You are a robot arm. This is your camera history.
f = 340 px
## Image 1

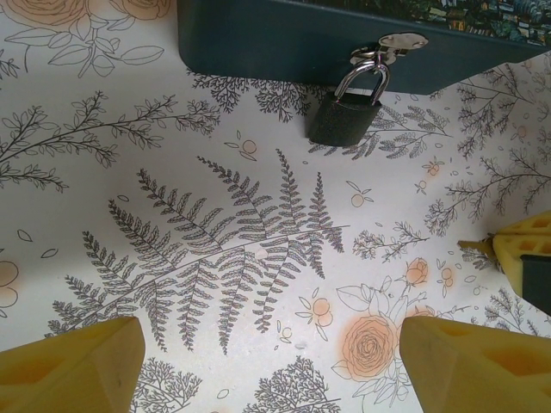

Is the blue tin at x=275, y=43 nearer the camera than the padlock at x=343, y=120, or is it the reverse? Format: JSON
{"result": "blue tin"}
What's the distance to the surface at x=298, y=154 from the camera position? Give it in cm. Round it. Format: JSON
{"result_cm": 19}
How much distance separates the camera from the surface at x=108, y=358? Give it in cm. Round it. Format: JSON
{"result_cm": 7}
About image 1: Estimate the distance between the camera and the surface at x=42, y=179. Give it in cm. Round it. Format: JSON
{"result_cm": 15}
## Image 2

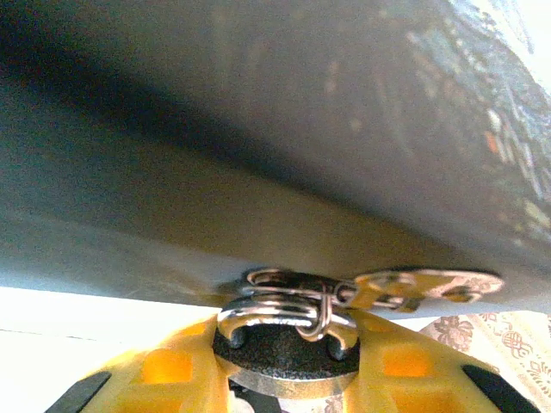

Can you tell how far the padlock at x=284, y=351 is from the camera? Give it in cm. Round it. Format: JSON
{"result_cm": 7}
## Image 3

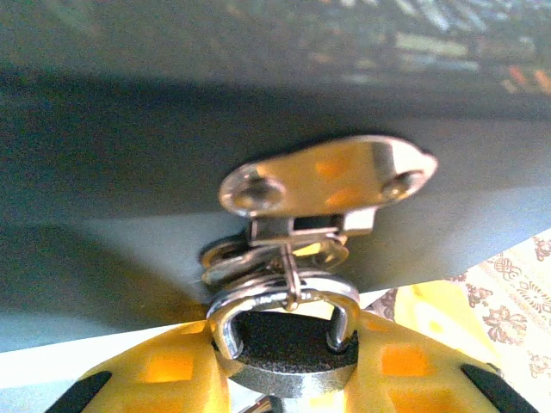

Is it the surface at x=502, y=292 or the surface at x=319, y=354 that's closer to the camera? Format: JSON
{"result": "surface at x=319, y=354"}
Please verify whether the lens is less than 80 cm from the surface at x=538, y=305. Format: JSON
{"result": true}
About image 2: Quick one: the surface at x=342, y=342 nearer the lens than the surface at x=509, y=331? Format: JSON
{"result": true}
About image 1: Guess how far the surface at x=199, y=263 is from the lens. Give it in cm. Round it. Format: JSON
{"result_cm": 17}
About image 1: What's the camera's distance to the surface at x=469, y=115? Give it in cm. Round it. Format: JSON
{"result_cm": 24}
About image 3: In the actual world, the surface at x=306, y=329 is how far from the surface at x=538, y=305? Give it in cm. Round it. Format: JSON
{"result_cm": 68}
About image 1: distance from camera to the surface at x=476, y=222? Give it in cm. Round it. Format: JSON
{"result_cm": 24}
